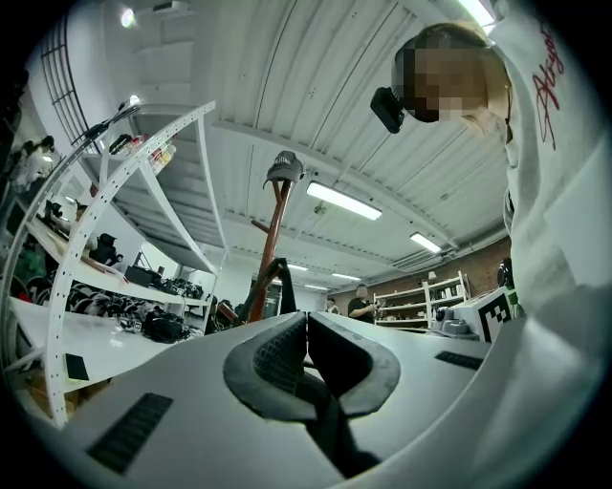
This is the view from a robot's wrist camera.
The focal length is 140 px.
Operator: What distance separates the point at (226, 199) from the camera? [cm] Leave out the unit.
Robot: 260.1
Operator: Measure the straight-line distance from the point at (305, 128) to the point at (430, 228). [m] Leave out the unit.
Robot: 2.933
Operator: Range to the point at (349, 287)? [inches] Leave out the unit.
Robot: 197.4
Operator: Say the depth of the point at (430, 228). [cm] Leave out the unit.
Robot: 241.1
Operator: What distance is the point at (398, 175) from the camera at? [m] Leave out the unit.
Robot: 1.764
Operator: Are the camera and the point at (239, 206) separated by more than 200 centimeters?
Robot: Yep
